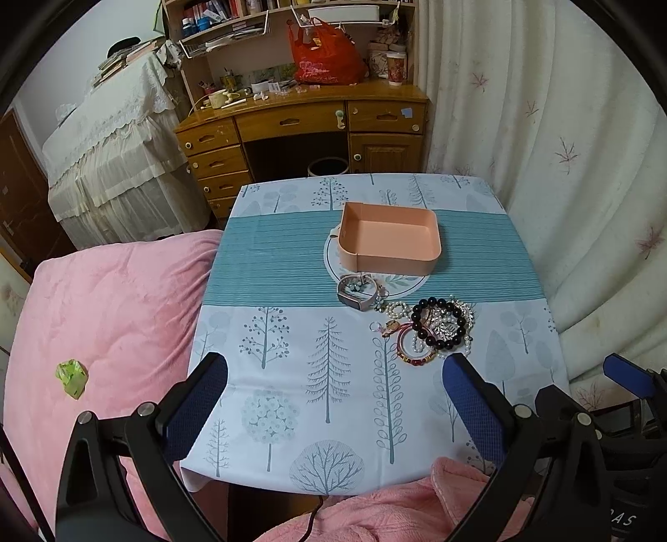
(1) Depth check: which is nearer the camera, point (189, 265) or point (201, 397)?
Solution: point (201, 397)
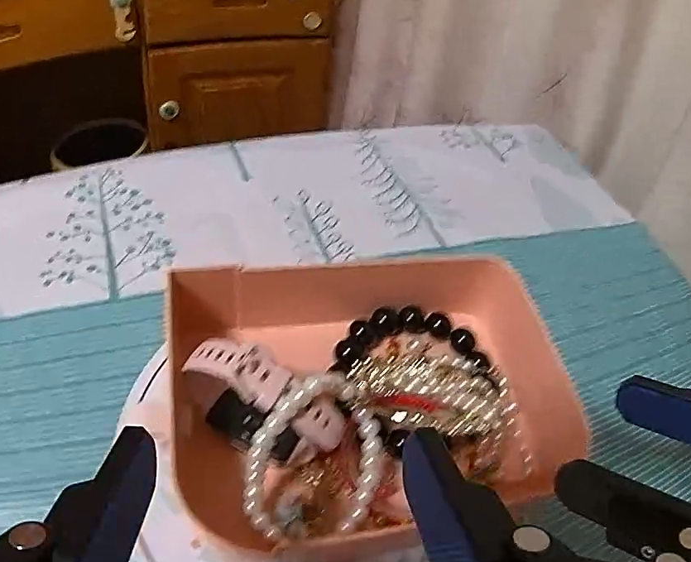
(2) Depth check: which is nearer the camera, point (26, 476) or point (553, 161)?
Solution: point (26, 476)
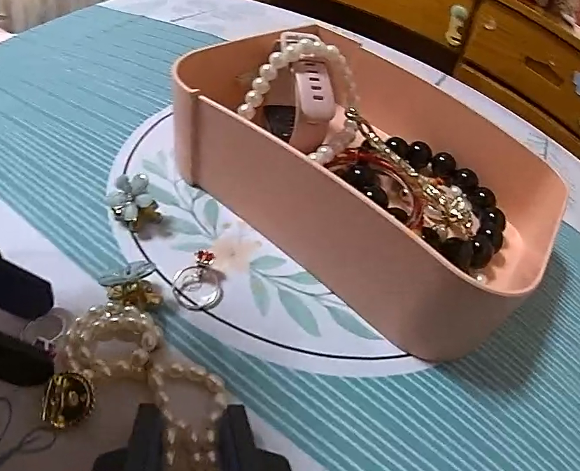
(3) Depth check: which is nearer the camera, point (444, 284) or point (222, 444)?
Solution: point (222, 444)
